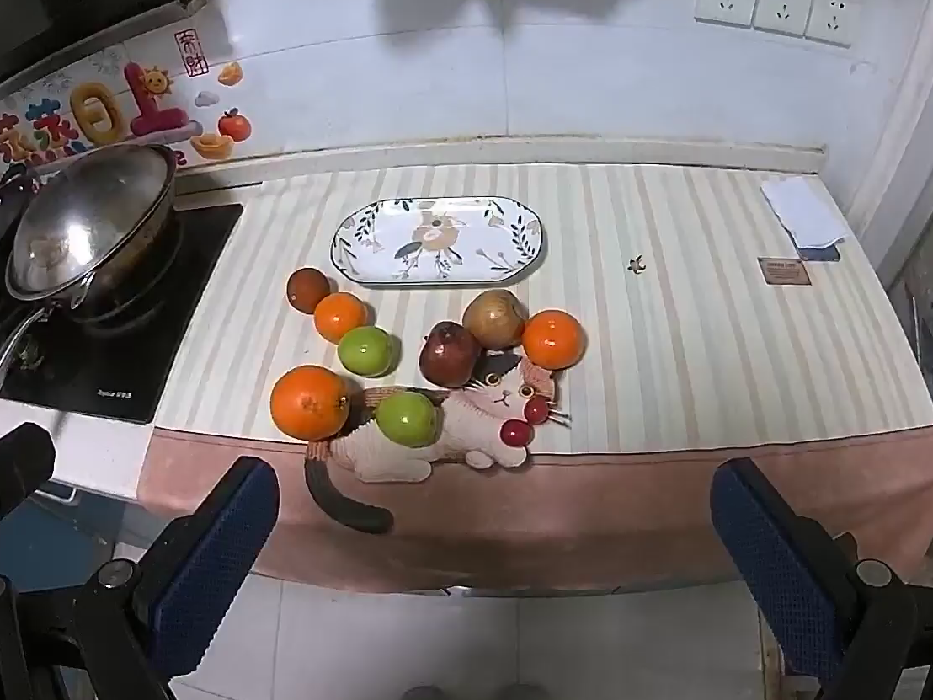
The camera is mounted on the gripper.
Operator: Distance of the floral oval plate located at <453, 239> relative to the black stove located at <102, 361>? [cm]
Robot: About 54.9 centimetres.
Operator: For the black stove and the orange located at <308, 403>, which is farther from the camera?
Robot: The black stove.
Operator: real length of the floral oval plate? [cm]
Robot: About 28.2 centimetres.
